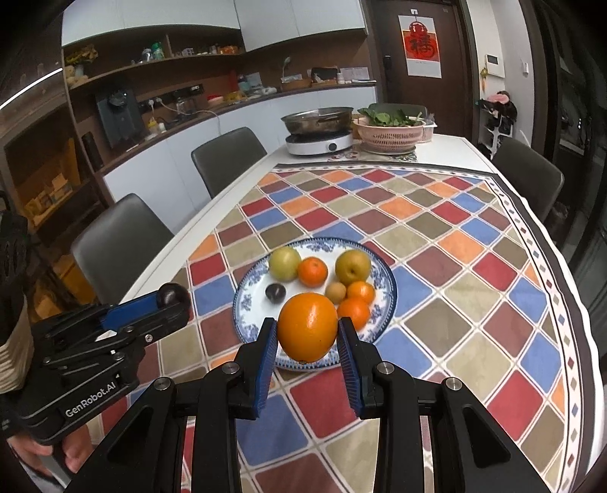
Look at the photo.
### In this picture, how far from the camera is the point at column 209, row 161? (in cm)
80.9 cm

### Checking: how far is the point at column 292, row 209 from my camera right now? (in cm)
50.2 cm

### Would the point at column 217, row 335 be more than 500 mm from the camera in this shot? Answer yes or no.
no

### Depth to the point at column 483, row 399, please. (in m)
0.162 m

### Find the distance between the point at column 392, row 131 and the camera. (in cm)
57.7 cm

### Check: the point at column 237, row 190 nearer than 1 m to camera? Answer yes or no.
yes

